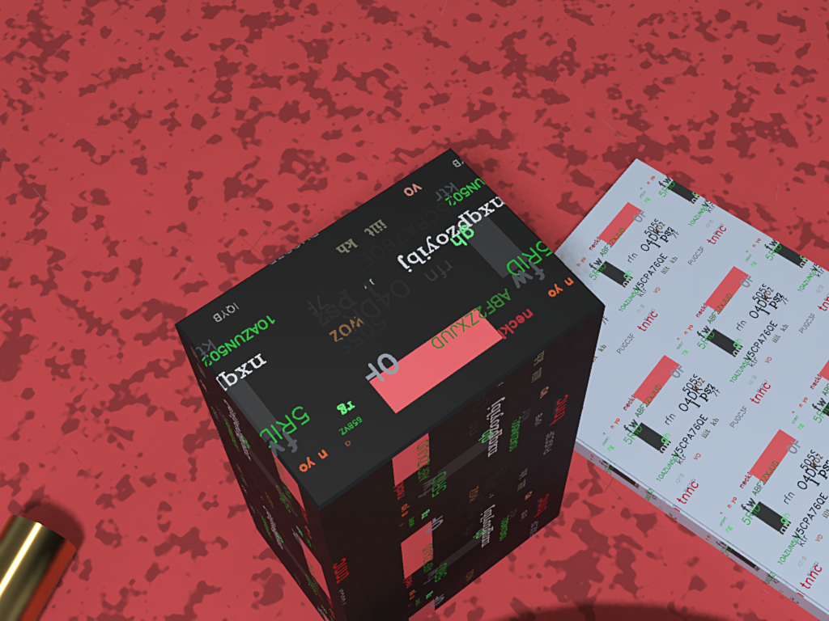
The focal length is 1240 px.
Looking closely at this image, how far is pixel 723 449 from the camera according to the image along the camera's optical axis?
1.528 feet

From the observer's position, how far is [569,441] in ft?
1.31

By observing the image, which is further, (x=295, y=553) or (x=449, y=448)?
(x=295, y=553)

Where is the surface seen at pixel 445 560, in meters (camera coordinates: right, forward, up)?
(0.010, 0.407, -0.082)

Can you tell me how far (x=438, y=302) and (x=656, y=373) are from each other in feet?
0.59

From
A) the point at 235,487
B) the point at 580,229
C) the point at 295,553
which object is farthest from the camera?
the point at 580,229

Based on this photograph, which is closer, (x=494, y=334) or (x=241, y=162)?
(x=494, y=334)

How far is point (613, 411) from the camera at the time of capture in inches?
18.68

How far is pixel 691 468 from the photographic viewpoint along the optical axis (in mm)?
462

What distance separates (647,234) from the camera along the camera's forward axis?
51.3 centimetres

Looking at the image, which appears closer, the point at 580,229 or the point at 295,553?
the point at 295,553

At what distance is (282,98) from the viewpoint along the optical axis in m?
0.56

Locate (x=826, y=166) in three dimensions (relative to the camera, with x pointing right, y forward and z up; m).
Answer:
(0.179, 0.540, 0.063)

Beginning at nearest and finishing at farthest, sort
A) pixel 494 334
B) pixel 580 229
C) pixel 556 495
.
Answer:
pixel 494 334
pixel 556 495
pixel 580 229

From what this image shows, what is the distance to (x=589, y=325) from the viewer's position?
1.079 feet

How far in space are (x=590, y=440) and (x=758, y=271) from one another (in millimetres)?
104

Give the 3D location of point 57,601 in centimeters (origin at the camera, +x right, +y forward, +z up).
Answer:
(-13.0, 45.4, -10.6)

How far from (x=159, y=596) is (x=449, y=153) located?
8.19 inches

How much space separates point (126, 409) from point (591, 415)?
182 millimetres

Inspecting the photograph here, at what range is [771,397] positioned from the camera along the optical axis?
1.561 ft

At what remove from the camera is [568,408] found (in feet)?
1.22

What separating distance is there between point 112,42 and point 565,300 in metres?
0.34

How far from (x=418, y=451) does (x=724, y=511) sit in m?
0.18
